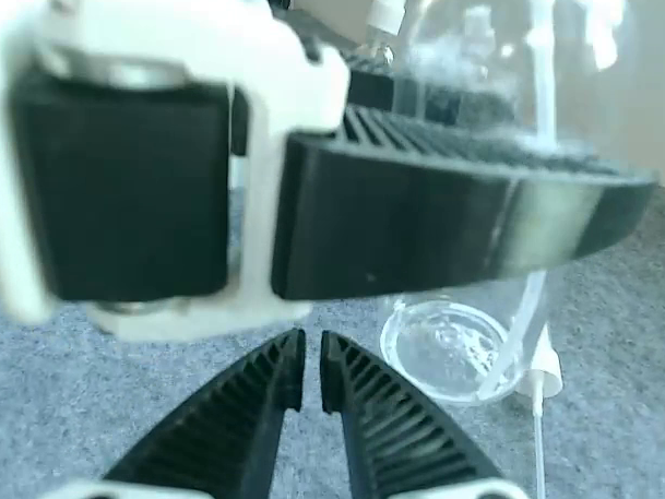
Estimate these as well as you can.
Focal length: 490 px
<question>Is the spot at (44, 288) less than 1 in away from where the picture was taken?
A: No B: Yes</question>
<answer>A: No</answer>
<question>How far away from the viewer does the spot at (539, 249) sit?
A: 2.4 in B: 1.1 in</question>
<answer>A: 2.4 in</answer>
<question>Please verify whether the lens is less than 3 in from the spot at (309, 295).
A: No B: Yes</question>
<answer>B: Yes</answer>
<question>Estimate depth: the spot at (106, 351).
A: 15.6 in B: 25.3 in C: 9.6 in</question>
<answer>C: 9.6 in</answer>
